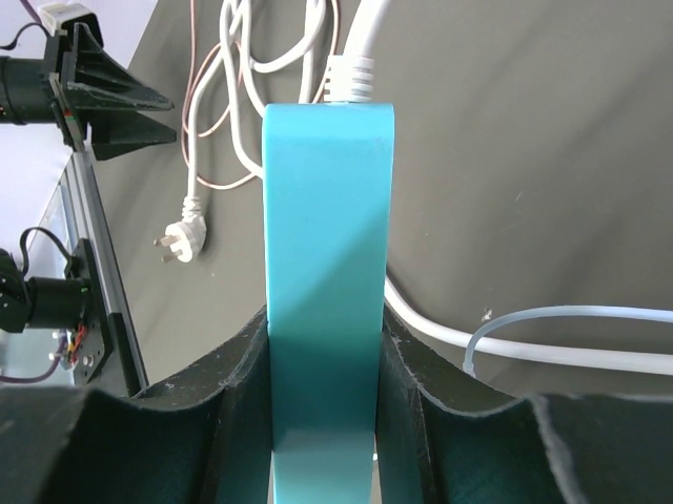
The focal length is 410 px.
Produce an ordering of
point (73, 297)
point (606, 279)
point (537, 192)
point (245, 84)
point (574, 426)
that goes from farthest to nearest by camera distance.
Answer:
point (73, 297), point (245, 84), point (537, 192), point (606, 279), point (574, 426)

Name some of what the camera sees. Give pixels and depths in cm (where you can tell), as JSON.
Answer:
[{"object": "teal power strip", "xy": [328, 242], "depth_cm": 10.0}, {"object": "white cord", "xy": [363, 21]}]

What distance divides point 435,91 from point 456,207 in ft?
0.23

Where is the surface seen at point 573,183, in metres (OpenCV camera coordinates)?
(0.104, -0.032, 0.179)

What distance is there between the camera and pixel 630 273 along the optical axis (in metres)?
0.16

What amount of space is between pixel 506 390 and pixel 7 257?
1.767 ft

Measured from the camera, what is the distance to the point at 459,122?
220mm

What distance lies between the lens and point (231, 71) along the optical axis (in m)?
0.36

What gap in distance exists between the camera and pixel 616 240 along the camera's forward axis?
0.17m

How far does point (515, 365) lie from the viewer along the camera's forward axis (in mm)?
184

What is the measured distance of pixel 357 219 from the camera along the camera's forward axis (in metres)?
0.10

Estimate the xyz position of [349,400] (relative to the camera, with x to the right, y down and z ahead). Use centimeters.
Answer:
(0.4, 4.0, 11.3)

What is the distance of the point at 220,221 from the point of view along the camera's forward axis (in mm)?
360

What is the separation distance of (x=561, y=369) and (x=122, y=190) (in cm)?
52.5

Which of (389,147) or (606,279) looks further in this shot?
(606,279)

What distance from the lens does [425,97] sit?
23.7cm

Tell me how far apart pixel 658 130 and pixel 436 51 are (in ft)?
0.40

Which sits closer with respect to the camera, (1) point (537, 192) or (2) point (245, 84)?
(1) point (537, 192)
